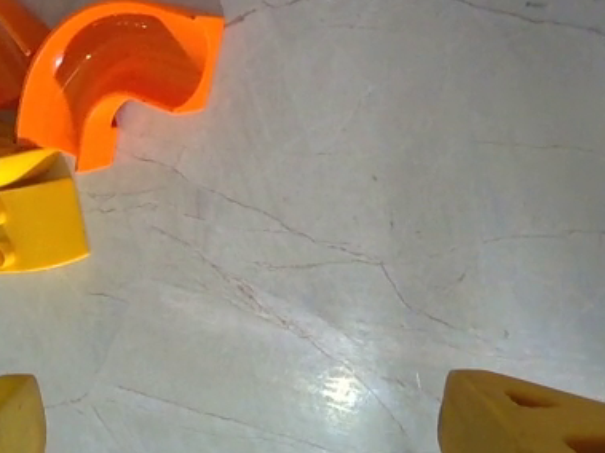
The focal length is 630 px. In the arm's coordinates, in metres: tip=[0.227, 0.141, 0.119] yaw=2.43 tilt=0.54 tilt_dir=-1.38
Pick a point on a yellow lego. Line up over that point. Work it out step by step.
Yellow lego: pixel (26, 228)
Going straight down, the gripper lands at: (391, 240)
Gap right in the picture ≈ -0.132 m
Gap up in the picture ≈ -0.004 m
Picture right, in the arm's axes = (cos(yaw), sin(yaw)) = (cos(2.43), sin(2.43)) = (-0.757, 0.653)
Picture up, in the arm's axes = (-sin(yaw), cos(yaw)) = (-0.653, -0.757)
Move = gap right * picture right + gap up * picture up = -0.132 * (-0.757, 0.653) + (-0.004) * (-0.653, -0.757) = (0.103, -0.083) m
Target = tip + move = (0.227, 0.141) + (0.103, -0.083) = (0.330, 0.058) m
Length of the move = sqrt(0.103^2 + (-0.083)^2) = 0.132 m
Lined up already (within 0.02 m)? 0.132 >= 0.02, so no
